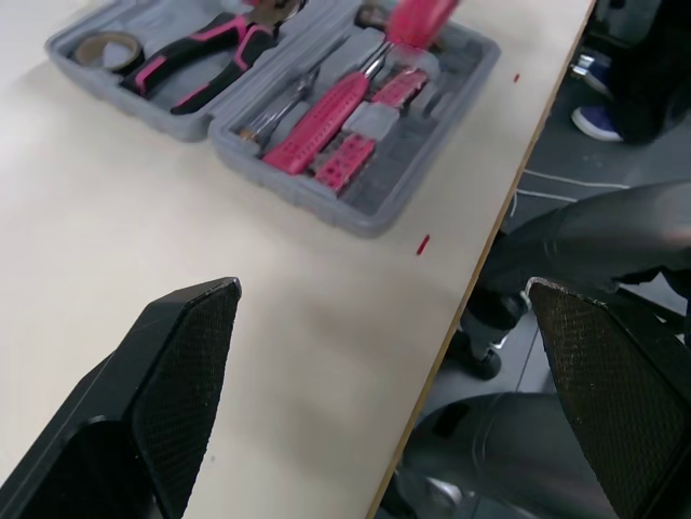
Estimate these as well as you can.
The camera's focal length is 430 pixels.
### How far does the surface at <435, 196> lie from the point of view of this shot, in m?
Estimated at 0.252 m.

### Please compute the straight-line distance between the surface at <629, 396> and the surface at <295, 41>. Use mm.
They're about 295 mm apart.

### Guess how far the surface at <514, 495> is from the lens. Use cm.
About 32.6 cm.

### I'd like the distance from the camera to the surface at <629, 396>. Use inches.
The surface at <629, 396> sits about 2.6 in away.

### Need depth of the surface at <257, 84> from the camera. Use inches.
The depth is 10.3 in.

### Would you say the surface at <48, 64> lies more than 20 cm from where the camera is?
Yes

